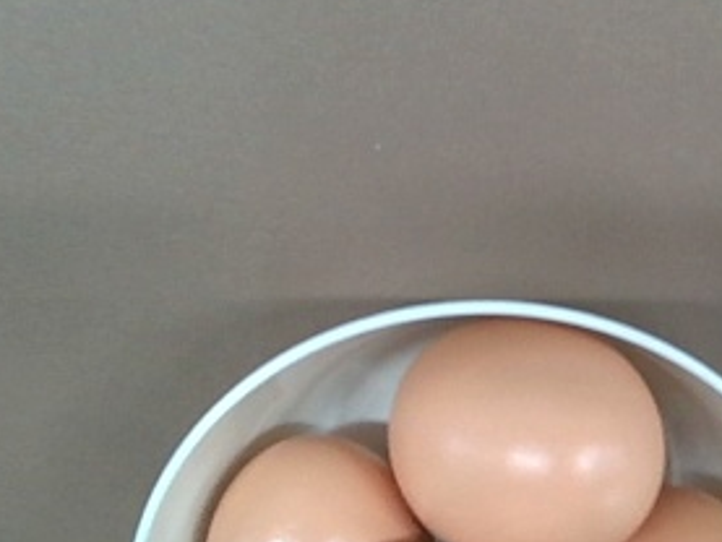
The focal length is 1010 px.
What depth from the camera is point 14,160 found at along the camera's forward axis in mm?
201

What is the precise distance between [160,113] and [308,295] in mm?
43

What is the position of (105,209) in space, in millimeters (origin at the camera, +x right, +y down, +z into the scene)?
(-47, -11, 200)

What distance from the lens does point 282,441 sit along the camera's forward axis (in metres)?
0.18

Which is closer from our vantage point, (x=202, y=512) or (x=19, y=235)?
(x=202, y=512)

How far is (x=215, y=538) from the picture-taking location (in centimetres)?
17.0

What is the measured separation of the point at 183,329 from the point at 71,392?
27 mm

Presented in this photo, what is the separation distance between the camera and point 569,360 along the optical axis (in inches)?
5.83

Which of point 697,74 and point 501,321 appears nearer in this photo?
point 501,321

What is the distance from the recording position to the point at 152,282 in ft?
0.66

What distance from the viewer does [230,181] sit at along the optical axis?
0.20m

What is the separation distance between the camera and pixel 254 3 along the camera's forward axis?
0.19 m

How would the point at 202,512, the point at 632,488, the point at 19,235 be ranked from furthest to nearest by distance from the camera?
the point at 19,235 → the point at 202,512 → the point at 632,488

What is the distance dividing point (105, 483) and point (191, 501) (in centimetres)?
4.7

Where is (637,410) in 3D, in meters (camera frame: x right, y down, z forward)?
(0.042, 0.021, 0.148)

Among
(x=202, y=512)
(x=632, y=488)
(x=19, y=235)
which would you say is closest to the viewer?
(x=632, y=488)

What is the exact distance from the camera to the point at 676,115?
179 mm

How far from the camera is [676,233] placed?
7.22 inches

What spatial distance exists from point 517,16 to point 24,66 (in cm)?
9.1

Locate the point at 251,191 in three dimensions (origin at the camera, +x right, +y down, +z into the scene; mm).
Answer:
(-20, -15, 195)

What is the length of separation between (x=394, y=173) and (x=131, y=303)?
58mm
